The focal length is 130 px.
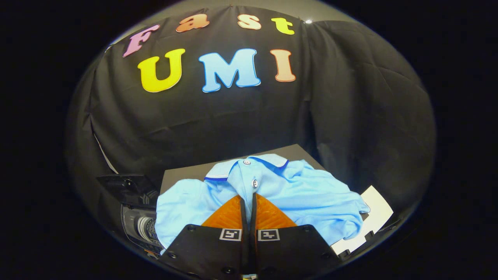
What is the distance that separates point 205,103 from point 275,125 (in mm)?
506

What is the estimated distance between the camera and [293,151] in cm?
31.8

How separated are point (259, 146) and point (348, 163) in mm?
706

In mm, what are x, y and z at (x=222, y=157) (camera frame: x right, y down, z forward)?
(-209, 99, 897)

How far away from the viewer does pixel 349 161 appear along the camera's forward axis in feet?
2.312

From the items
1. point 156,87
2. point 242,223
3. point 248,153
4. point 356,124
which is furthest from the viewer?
point 248,153

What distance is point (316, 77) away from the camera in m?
0.703

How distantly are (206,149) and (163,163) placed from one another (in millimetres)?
358

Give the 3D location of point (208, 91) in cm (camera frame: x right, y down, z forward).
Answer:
(-25.7, -36.7, 66.0)

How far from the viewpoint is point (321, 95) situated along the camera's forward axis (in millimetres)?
734

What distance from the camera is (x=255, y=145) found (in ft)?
3.067

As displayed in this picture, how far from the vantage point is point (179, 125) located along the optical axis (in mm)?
694

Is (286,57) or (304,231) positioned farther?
(286,57)

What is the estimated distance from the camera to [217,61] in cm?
57.3

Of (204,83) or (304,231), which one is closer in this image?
(304,231)

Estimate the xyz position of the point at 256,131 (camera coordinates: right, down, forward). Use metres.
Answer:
(0.030, -0.109, 0.879)

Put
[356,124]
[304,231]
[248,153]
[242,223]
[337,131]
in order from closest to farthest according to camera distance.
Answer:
[304,231] → [242,223] → [356,124] → [337,131] → [248,153]

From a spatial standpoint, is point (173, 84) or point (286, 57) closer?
point (173, 84)

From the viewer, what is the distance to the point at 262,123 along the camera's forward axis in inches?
34.04

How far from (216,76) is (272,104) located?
41.8cm

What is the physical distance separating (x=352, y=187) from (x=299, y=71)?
109.5 centimetres

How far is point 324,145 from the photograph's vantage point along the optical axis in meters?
0.849

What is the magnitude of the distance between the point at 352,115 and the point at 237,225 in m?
0.888
